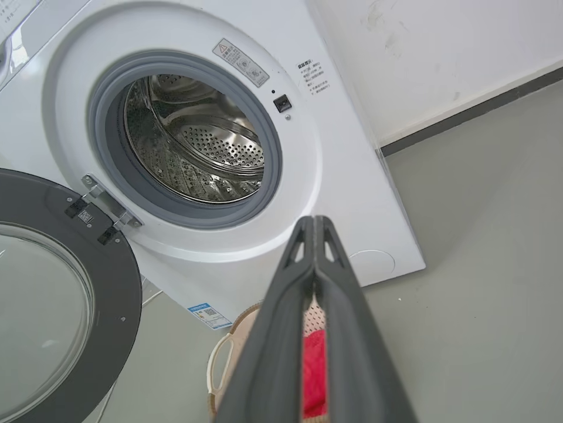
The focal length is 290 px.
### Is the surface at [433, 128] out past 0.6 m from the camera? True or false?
true

